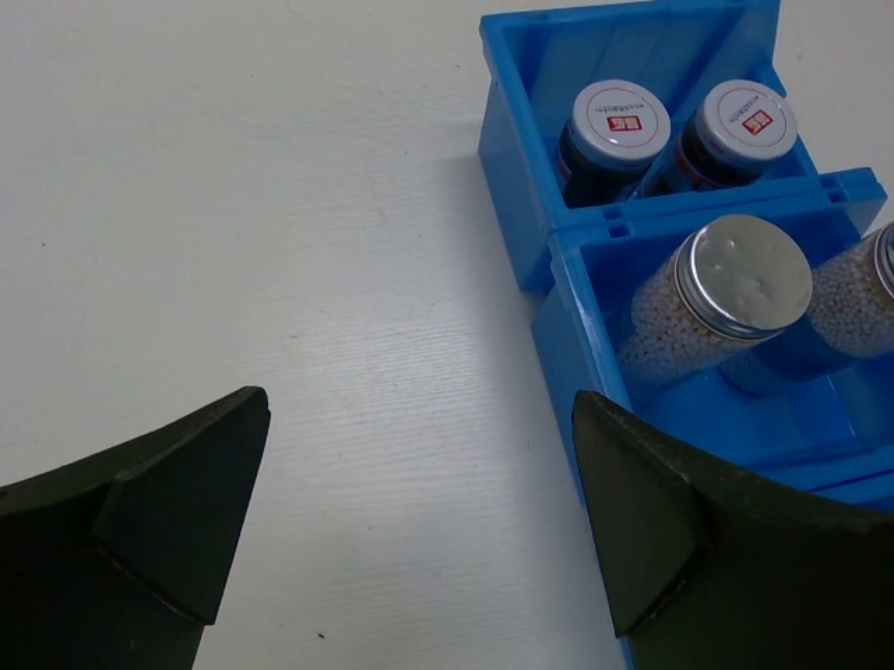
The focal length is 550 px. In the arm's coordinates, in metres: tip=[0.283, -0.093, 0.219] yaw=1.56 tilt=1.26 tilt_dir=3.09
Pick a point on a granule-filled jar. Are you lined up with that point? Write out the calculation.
Granule-filled jar: at (741, 274)
Spot straight below the gripper: (390, 487)
Error right in the image ≈ 0.146 m
Error up in the image ≈ 0.078 m
Image right, in the arm's axes = (cos(yaw), sin(yaw)) = (cos(1.56), sin(1.56)) = (0.011, 1.000)
Image up, in the arm's axes = (-sin(yaw), cos(yaw)) = (-1.000, 0.011)
Move = error right × image right + error up × image up = 0.146 × (0.011, 1.000) + 0.078 × (-1.000, 0.011) = (-0.076, 0.147) m
New position = tip + move = (0.283, -0.093) + (-0.076, 0.147) = (0.207, 0.054) m
Length of the move = √((-0.076)² + 0.147²) = 0.165 m
Lined up (within 0.02 m)? 0.165 ≥ 0.02, so no
